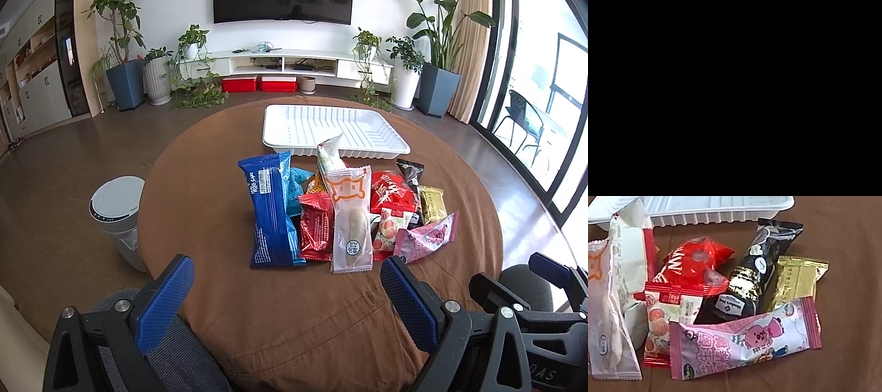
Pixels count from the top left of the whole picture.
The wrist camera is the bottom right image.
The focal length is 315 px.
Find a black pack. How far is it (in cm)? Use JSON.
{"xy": [756, 273], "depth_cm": 26.3}
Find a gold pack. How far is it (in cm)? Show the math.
Position in the image: (797, 278)
Opposite edges: (776, 281), (815, 290)
Size in pixels = √((815 - 776)² + (290 - 281)²) = 40 px
True size ≈ 3.6 cm
Depth = focal length · true size / size in pixels = 315 · 3.6 / 40 = 28.4 cm
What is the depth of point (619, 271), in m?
0.251
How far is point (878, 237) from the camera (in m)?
0.310
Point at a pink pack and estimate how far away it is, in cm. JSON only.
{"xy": [743, 345], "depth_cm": 22.0}
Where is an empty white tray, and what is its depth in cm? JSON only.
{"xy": [605, 209], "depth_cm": 38.2}
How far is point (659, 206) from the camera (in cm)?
41.1
